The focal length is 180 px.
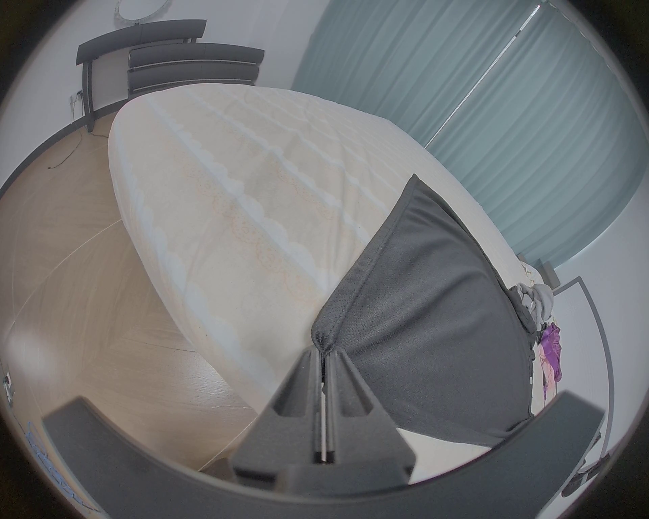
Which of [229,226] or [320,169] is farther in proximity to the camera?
[320,169]

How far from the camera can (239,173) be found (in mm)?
148

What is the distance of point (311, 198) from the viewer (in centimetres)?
17.1

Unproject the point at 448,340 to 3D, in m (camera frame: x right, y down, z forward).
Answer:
(0.127, 0.082, 0.145)

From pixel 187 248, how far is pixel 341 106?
790 millimetres

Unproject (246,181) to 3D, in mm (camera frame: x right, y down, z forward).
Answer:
(-71, -72, 147)

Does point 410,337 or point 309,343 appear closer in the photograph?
point 309,343

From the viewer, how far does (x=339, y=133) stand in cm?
31.7

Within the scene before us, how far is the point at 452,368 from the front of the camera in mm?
131

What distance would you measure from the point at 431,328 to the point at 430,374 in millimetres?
43

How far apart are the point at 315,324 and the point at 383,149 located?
463mm

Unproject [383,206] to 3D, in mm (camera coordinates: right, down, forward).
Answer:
(82, -73, 228)

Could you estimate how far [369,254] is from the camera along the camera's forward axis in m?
0.160

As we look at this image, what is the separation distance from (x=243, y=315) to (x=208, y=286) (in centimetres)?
3.0

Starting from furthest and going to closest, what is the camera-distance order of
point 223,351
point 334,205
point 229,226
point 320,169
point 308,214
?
point 320,169, point 334,205, point 308,214, point 229,226, point 223,351

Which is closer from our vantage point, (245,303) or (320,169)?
(245,303)

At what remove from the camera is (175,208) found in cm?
10.9

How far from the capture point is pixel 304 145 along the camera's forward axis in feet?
0.739

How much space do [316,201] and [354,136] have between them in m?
0.300

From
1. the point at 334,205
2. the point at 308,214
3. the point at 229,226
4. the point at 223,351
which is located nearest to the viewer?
the point at 223,351

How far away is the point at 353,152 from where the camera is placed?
28.5 cm

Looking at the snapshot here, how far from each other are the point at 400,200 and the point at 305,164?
0.509 feet

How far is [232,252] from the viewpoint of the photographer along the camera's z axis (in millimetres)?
114
